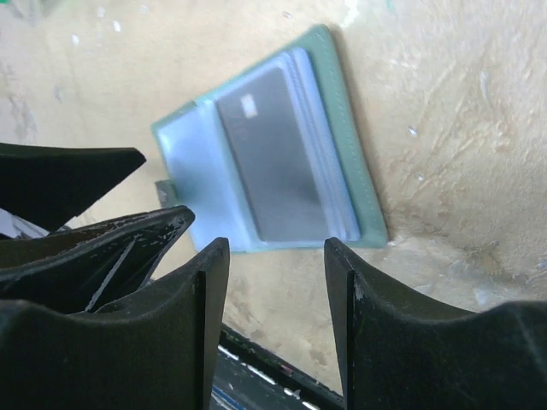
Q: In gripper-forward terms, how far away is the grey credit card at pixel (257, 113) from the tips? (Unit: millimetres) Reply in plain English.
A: About 64 millimetres.
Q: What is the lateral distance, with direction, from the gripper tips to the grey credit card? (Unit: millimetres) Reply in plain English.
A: Estimate: 10 millimetres left.
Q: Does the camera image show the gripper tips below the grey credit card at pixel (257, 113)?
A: Yes.
